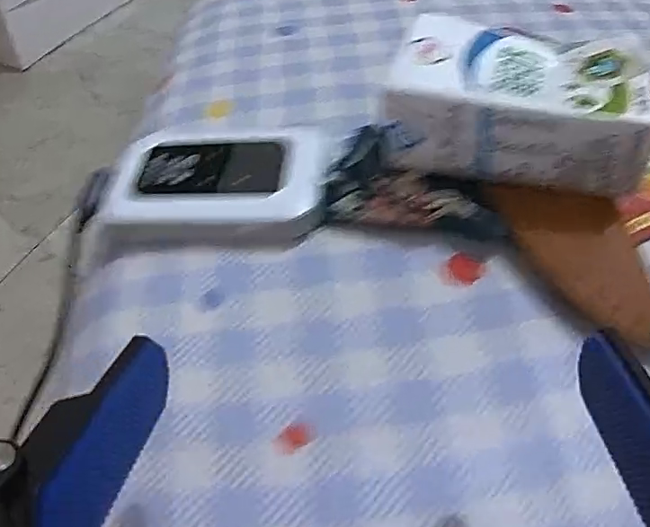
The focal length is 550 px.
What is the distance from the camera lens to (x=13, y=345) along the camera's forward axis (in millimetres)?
725

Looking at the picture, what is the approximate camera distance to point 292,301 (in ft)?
0.690

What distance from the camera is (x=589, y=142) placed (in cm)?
18.1

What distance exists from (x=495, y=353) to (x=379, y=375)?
0.042m

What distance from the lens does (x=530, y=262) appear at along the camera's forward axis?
21.1 centimetres

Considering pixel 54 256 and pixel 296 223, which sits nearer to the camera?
pixel 296 223

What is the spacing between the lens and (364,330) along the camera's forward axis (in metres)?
0.199

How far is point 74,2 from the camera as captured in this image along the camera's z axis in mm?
1233

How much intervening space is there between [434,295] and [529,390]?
5.2cm

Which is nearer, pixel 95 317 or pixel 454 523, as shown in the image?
pixel 454 523

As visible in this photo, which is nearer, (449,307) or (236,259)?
(449,307)

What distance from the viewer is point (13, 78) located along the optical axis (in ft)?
3.958

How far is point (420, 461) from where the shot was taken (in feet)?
0.547

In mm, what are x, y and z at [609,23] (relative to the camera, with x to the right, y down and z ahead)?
(203, -169, 333)

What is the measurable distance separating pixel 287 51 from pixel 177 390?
22.7 centimetres

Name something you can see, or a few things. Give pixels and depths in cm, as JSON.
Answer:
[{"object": "checked tablecloth", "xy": [375, 363], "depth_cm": 19.1}, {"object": "dark packet", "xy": [402, 192], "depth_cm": 22.0}, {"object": "dark screen", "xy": [213, 183], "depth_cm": 23.0}, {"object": "white carton", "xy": [519, 116], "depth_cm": 18.4}]

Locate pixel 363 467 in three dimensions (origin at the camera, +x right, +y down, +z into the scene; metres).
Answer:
(0.011, 0.065, 0.167)

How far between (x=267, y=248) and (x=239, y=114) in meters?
0.098
